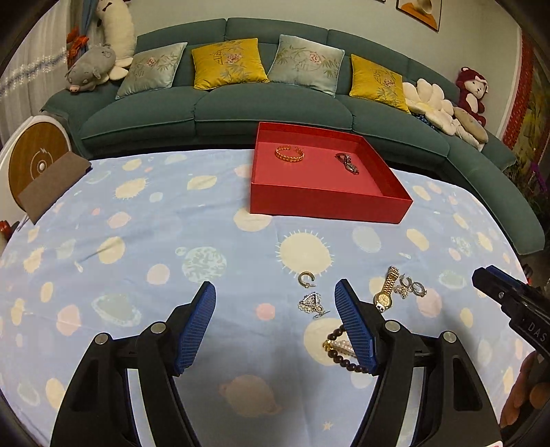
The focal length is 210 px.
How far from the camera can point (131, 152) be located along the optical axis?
0.87 m

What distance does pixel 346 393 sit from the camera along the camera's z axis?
14.4 centimetres

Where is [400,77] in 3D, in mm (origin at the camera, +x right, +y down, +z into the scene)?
(891, -1107, 1033)

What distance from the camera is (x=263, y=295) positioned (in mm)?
209

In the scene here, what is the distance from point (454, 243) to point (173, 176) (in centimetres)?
52.5

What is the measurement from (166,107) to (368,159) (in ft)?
2.83

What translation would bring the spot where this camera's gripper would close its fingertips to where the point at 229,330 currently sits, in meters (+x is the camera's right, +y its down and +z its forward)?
(-0.044, 0.058, 0.050)

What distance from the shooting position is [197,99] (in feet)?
2.58

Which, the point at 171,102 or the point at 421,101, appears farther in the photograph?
the point at 421,101

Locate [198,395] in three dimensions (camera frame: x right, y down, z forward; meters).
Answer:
(-0.067, 0.140, 0.134)

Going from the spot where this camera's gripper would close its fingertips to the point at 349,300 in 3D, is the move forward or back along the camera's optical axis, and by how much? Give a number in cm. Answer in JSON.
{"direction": "back", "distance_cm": 3.4}

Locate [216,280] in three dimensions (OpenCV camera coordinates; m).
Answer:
(-0.064, 0.051, 0.215)

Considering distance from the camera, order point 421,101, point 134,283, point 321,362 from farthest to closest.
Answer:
point 421,101
point 134,283
point 321,362

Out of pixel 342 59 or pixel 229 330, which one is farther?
pixel 342 59

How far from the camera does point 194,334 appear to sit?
3.26 inches

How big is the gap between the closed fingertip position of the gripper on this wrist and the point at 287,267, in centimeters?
10.6

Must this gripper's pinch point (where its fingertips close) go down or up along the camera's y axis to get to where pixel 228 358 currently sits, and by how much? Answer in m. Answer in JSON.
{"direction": "down", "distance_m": 0.078}

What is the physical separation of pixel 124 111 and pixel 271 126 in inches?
34.24

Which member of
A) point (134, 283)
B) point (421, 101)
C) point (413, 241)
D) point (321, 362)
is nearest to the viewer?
point (321, 362)

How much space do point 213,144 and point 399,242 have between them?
0.91 m

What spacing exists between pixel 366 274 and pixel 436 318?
0.12m

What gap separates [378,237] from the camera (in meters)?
0.28

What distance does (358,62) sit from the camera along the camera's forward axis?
3.281ft

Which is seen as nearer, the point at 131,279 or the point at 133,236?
the point at 131,279

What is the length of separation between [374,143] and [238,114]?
2.082 feet

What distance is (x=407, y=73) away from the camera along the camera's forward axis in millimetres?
1092

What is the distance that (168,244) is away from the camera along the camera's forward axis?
23.9 centimetres
